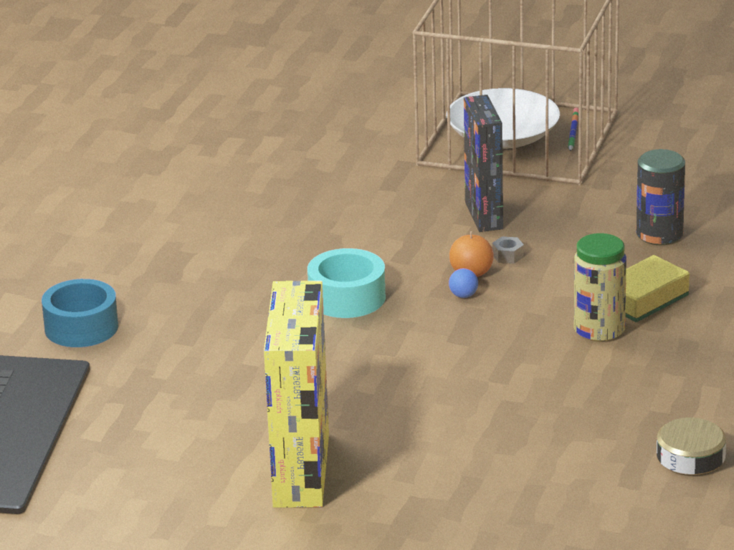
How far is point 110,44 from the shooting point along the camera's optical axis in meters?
4.616

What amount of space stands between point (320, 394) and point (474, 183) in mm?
673

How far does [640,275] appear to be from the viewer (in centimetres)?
385.8

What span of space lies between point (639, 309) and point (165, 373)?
63.7 cm

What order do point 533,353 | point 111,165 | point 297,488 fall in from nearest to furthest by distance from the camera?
1. point 297,488
2. point 533,353
3. point 111,165

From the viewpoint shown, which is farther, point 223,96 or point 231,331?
point 223,96

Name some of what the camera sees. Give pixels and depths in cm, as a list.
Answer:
- can (660, 197): 395.6 cm

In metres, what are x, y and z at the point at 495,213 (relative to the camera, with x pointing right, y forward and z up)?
(0.182, 4.036, 0.087)

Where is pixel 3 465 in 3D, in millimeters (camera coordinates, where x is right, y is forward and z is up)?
(-452, 3550, -238)

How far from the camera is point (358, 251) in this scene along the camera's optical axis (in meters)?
3.913

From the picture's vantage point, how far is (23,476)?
3.529 m

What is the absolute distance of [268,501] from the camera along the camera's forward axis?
348.7 centimetres

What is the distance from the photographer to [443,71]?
429.6 cm

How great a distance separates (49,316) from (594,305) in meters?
0.724

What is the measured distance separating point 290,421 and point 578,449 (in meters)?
0.390

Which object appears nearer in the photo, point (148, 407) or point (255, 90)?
point (148, 407)

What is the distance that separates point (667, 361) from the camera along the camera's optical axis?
3.737m

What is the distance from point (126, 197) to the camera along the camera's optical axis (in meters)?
4.168
